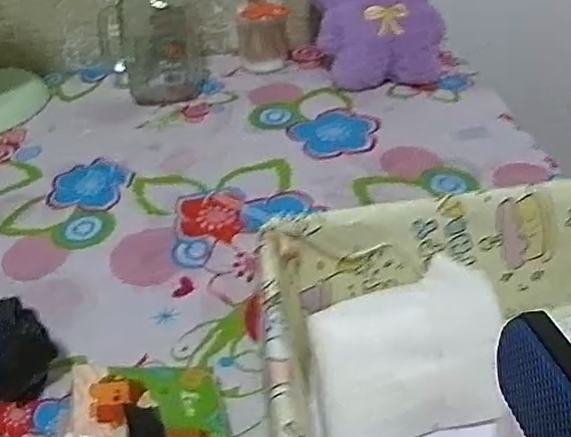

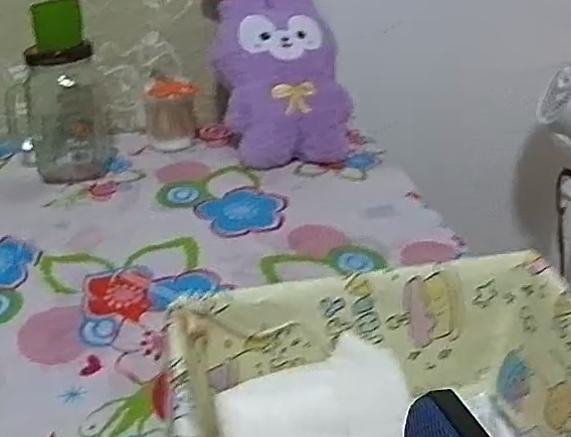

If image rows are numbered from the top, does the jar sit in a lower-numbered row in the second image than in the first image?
no
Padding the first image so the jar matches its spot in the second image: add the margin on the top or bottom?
top
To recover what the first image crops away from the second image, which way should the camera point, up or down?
up
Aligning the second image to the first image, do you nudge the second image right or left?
right
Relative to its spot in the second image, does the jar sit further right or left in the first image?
right
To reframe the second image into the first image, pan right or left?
left
